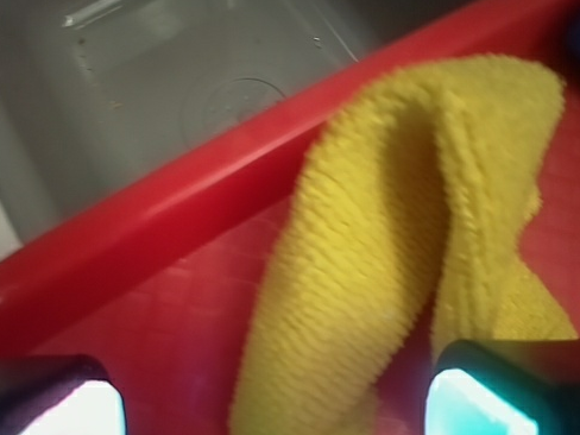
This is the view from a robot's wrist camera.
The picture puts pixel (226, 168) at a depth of 3.4 in.
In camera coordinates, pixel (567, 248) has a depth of 4.3 in.
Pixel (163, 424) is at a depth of 3.3 in.
